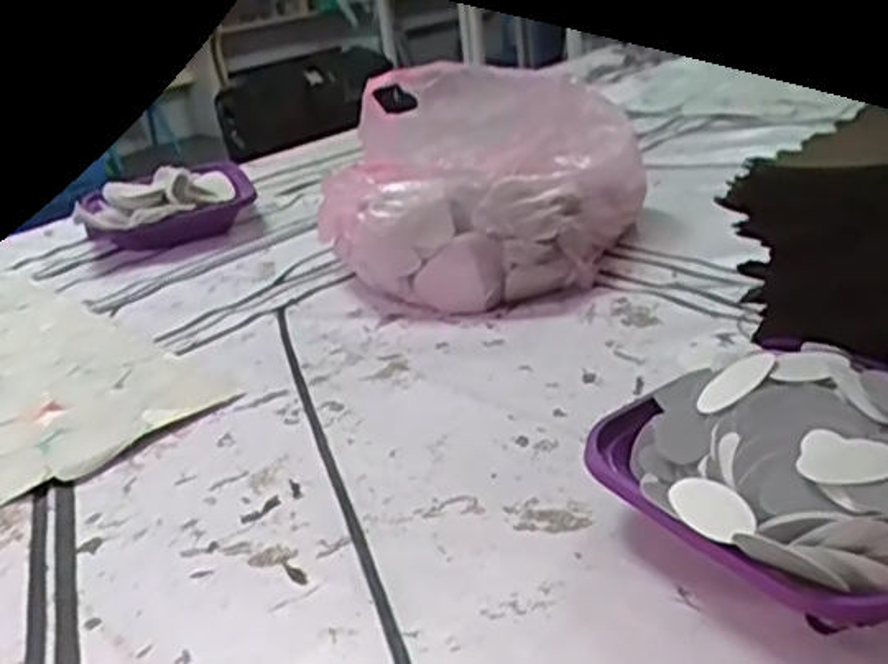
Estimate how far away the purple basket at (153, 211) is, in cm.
103.7
